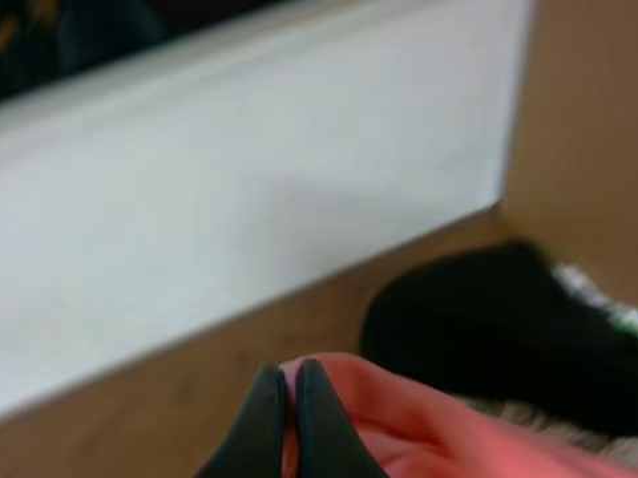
Q1. Judge whether the surface at x=275, y=215 lies more than 400 millimeters away from the camera.
A1. Yes.

Q2. Give the depth of the surface at x=609, y=82 relative to the camera.
A2. Around 443 millimeters.

Q3. which one closer to camera, the surface at x=297, y=267 or the surface at x=49, y=324?
A3. The surface at x=49, y=324.

Q4. camera to the surface at x=524, y=35 distance pls
A4. Around 522 millimeters.

Q5. Please tell me the depth of the surface at x=118, y=266 as seen from the camera.
A5. Around 511 millimeters.

Q6. Is the surface at x=64, y=284 nearer than 1200 millimeters to the camera or not?
A6. Yes.

